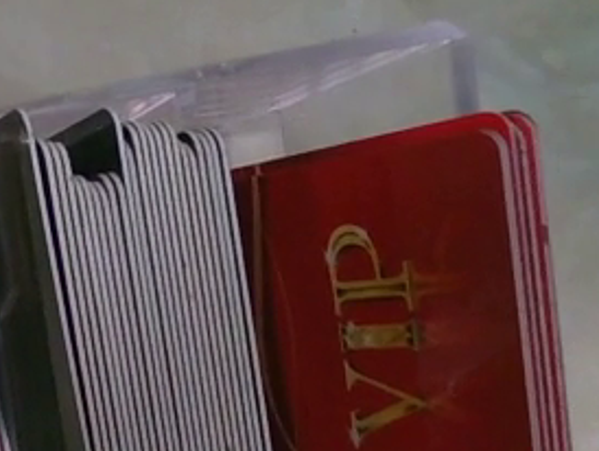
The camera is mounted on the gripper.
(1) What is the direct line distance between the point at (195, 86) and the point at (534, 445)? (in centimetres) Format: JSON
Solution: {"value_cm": 9.6}
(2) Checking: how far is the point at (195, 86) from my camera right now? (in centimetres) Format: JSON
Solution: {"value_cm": 16.7}
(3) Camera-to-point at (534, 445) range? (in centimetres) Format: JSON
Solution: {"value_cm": 10.0}
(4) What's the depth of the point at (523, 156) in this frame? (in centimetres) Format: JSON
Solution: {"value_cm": 10.2}
